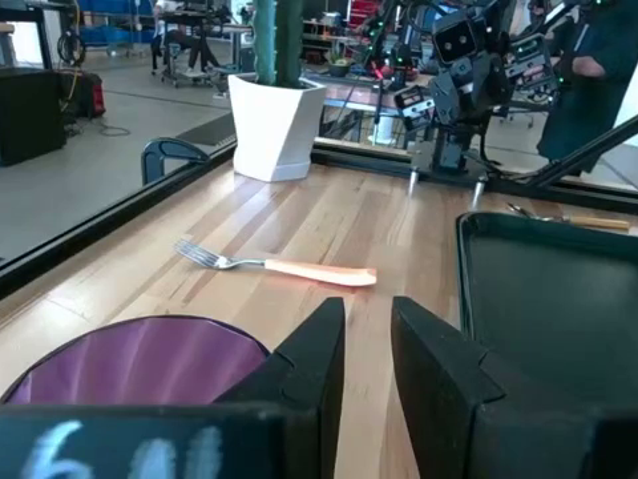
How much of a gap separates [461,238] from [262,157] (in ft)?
1.063

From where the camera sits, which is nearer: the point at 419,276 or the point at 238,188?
the point at 419,276

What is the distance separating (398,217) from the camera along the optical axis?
58.3 centimetres

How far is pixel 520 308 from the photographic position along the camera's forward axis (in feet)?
1.327

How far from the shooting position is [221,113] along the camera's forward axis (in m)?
4.876

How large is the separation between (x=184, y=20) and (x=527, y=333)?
592.7cm

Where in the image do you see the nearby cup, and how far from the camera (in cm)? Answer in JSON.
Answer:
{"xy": [145, 359], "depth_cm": 16.3}

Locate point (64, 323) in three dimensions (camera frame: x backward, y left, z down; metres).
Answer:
(-0.340, 0.199, 0.066)

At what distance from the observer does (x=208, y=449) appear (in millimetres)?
36

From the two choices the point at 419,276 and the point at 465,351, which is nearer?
the point at 465,351

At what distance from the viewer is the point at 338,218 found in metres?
0.562

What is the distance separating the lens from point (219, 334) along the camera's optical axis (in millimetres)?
172

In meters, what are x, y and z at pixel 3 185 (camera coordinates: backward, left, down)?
(-2.713, 1.959, -0.334)

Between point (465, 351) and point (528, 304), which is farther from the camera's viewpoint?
point (528, 304)

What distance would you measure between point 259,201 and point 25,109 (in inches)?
128.25

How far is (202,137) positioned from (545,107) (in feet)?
10.080

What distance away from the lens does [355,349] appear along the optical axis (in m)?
0.340

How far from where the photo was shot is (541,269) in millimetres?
477
